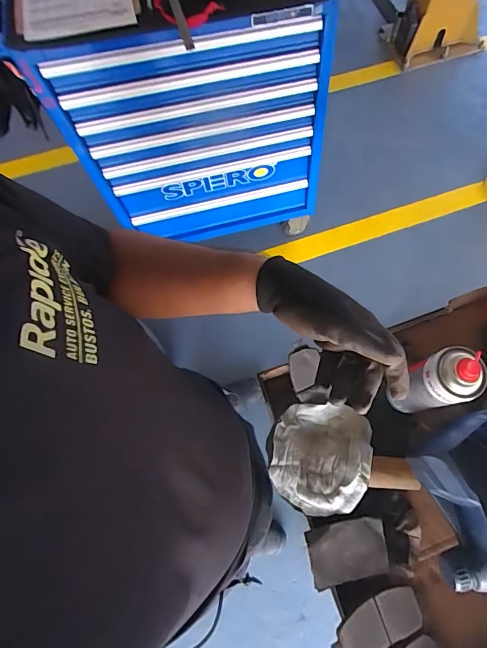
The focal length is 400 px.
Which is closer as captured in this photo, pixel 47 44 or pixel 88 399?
pixel 88 399

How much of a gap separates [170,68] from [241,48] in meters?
0.175

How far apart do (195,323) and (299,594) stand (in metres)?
0.923

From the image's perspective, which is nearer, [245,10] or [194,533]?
[194,533]

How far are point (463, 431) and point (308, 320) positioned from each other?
1.065 ft

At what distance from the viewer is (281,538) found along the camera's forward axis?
130.0 centimetres

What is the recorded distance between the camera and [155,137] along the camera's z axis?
111.2 centimetres

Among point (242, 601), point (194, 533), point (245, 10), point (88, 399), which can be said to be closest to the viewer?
point (88, 399)

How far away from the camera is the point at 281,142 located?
1170mm

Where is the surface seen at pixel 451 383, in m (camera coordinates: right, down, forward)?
(0.246, 0.069, 0.457)

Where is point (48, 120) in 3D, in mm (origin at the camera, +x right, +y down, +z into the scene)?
(-515, -549, 1104)

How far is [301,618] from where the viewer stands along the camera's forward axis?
125.8 cm

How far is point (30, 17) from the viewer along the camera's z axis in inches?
33.82

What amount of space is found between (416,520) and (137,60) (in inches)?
41.36

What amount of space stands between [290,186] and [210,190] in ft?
0.910

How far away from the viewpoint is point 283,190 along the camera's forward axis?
54.02 inches

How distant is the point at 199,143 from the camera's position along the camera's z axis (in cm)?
114.9

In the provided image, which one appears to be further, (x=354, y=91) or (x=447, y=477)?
(x=354, y=91)

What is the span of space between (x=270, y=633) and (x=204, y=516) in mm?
1161

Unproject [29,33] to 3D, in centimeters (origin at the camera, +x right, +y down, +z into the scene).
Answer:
(-43.5, -60.3, 84.1)

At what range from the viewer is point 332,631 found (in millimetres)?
1235

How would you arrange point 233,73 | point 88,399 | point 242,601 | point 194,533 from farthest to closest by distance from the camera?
point 242,601 → point 233,73 → point 194,533 → point 88,399

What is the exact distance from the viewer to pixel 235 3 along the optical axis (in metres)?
0.789
